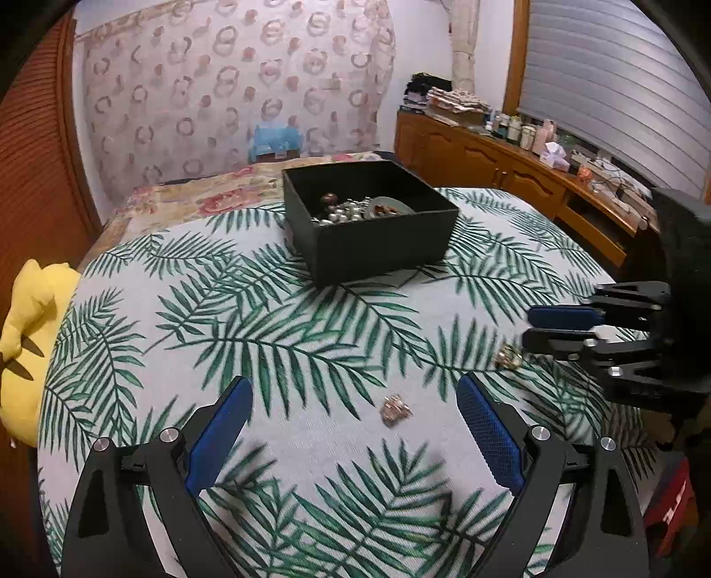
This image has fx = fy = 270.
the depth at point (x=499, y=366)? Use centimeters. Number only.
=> 17.5
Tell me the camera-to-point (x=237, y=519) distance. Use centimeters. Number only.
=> 9.8
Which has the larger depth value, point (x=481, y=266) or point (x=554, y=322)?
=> point (x=481, y=266)
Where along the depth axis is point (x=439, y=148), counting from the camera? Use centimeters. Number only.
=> 158.5
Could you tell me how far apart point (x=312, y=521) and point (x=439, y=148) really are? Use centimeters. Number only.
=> 197.0
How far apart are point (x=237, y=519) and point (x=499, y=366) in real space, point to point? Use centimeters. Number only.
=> 19.4
